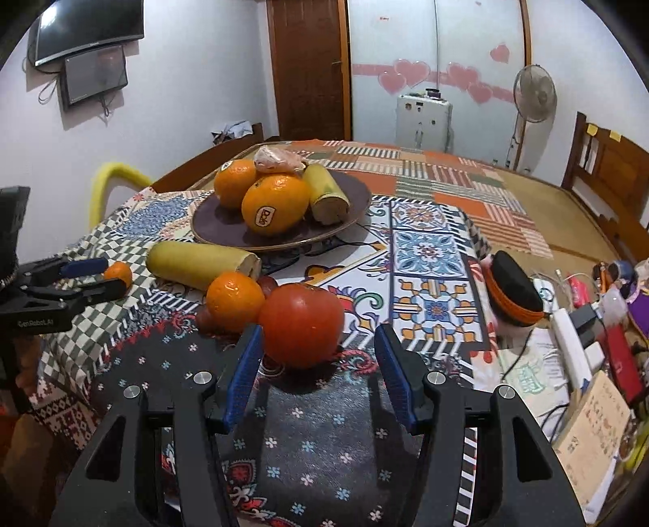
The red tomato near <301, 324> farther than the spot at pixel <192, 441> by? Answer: 7.1 centimetres
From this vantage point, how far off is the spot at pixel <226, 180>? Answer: 23.7 centimetres
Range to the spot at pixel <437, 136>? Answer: 135.9 centimetres
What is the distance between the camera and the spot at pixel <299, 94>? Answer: 223.3 centimetres
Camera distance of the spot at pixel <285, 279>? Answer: 19.9 centimetres
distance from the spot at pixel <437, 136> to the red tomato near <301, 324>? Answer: 173.4 centimetres
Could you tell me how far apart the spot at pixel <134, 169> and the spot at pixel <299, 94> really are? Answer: 195.7 centimetres
